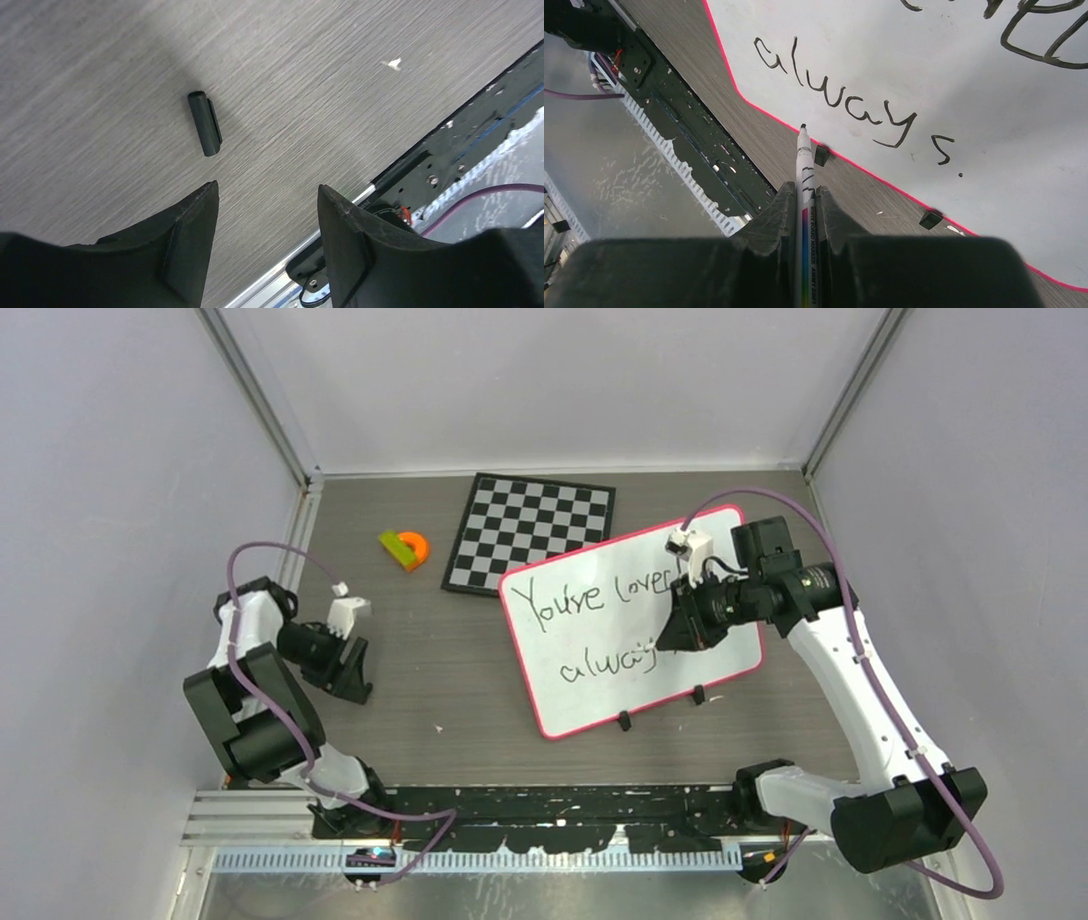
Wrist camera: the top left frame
Prompt: Depth of the small black cap at (204, 123) from the viewer (cm)?
Response: About 17.5 cm

Prompt: Any idea how far the small black cap at (204, 123) is from the surface at (503, 84) (cm)?
Response: About 31.9 cm

Prompt: From where the camera is, is the surface at (390, 84) the more distant one compared to the surface at (489, 258)? (Y/N)
Response: Y

Prompt: I need to know: is the surface at (228, 163) nearer the camera than the surface at (169, 75) is? (Y/N)
Response: N

